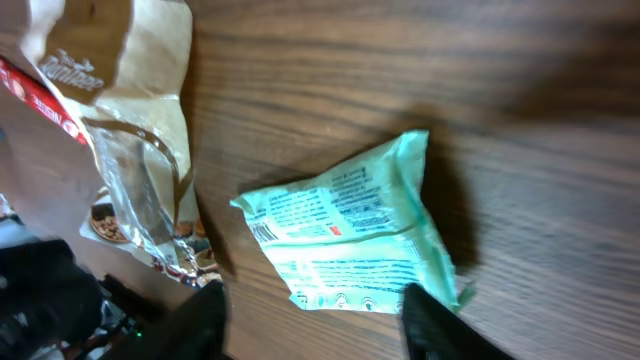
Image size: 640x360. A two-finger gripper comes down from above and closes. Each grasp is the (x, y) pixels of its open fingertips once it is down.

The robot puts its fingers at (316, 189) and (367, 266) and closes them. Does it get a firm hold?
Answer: No

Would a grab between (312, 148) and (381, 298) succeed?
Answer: Yes

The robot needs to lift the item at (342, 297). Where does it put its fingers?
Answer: [[277, 165], [403, 293]]

